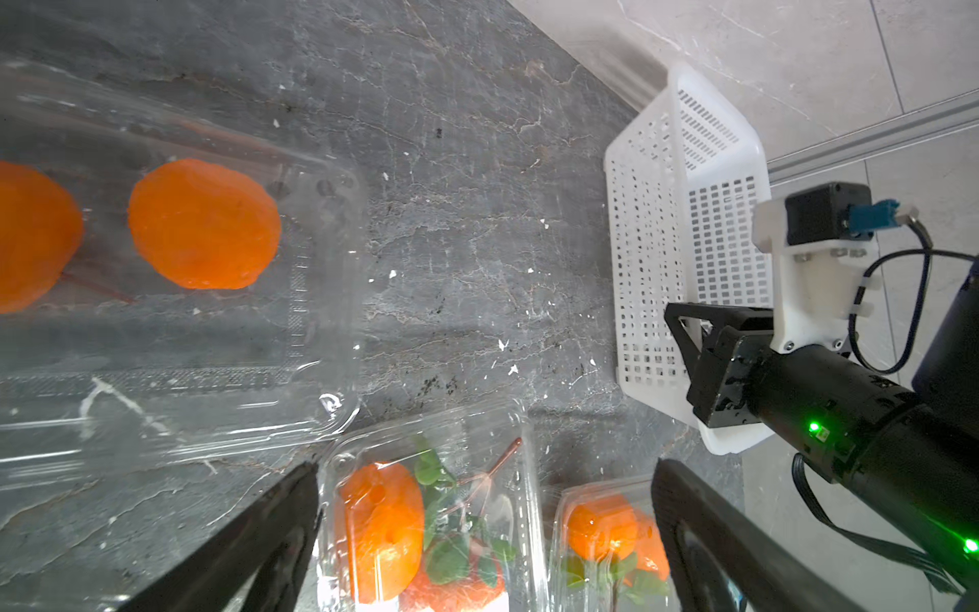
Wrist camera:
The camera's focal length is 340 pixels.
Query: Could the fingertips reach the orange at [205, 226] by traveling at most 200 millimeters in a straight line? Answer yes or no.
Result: yes
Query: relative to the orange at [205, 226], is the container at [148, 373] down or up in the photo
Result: down
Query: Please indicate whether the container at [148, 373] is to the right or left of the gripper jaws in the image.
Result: left
